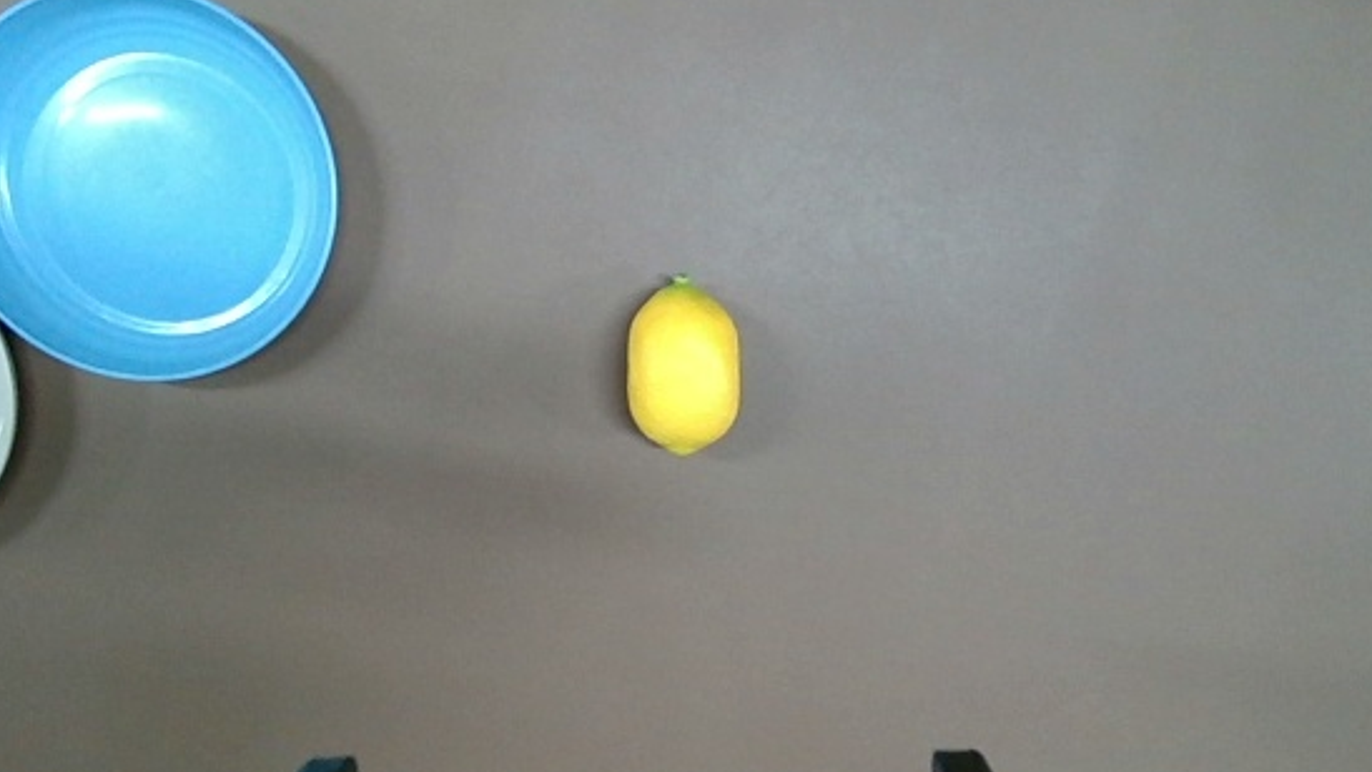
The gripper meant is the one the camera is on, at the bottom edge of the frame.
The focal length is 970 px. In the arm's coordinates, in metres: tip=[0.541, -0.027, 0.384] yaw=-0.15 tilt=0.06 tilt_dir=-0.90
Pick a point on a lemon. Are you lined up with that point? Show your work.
Lemon: at (683, 332)
Where the gripper would land: (657, 428)
Offset right in the image ≈ 0.015 m
Offset up in the image ≈ 0.050 m
Image right, in the arm's axes = (cos(yaw), sin(yaw)) = (cos(-0.15), sin(-0.15)) = (0.989, -0.149)
Image up, in the arm's axes = (-sin(yaw), cos(yaw)) = (0.149, 0.989)
Move = offset right × image right + offset up × image up = 0.015 × (0.989, -0.149) + 0.050 × (0.149, 0.989) = (0.022, 0.047) m
New position = tip + move = (0.541, -0.027) + (0.022, 0.047) = (0.563, 0.020) m
Distance to move = √(0.022² + 0.047²) = 0.052 m
Lined up (within 0.02 m)? 0.052 ≥ 0.02, so no
